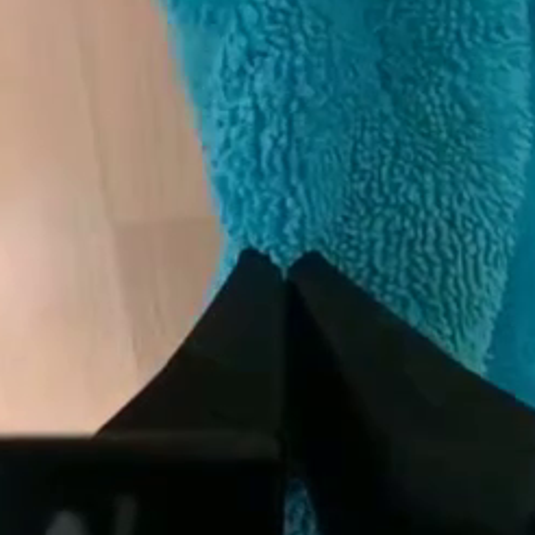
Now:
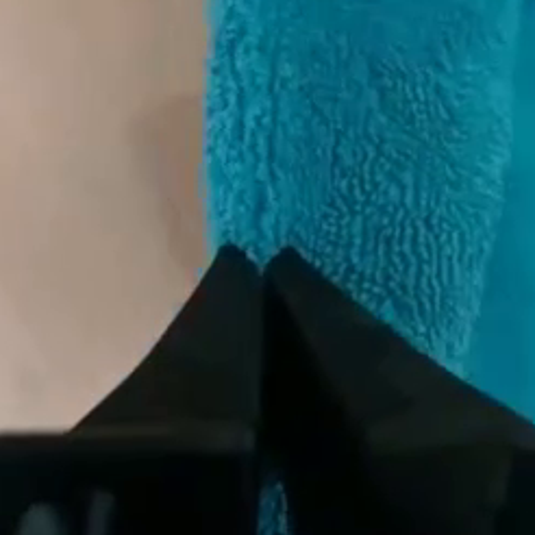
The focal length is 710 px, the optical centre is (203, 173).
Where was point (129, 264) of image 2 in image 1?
[93, 356]
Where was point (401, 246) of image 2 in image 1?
moved
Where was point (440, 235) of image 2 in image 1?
moved
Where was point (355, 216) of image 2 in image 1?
moved
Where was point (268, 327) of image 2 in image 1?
on the gripper
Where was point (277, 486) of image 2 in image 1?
on the gripper
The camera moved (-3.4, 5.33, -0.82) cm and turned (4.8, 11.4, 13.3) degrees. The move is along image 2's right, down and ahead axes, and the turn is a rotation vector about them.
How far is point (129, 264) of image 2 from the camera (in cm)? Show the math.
Match in image 1: (93, 356)
Lens distortion: small
Corrected for the turn = (93, 356) rotated by (-4.8, -11.4, -13.3) degrees = (-5, 470)
Parallax in y = 470 - 264 = 206 px
Pixels from centre = 470 - 173 = 297 px
Depth = (focal length · move down - pixels from centre · move ahead) / parallax = (710 · 5.33 - 297 · (-0.82)) / 206 = (3784.3 - (-243.54)) / 206 = 4027.84 / 206 = 19.6 cm
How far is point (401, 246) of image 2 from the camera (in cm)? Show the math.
Match in image 1: it moved, so can't triangulate
Depth ≈ 10.6 cm
